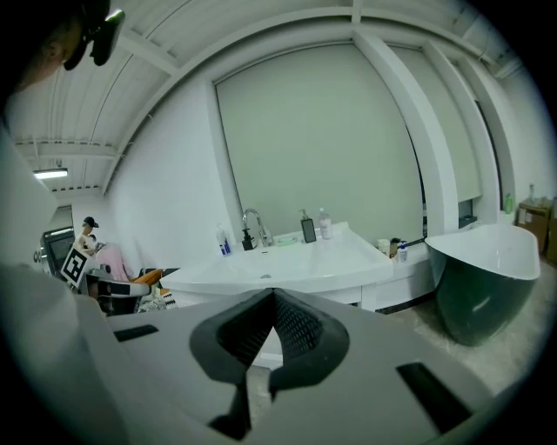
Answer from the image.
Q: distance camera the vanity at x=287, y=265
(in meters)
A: 0.480 meters
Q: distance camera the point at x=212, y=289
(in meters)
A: 0.426 meters
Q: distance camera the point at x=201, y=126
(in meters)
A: 0.889 meters
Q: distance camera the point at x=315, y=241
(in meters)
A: 0.712 meters
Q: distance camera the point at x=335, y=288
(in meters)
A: 0.313 meters
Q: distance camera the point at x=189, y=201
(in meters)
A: 1.011 meters
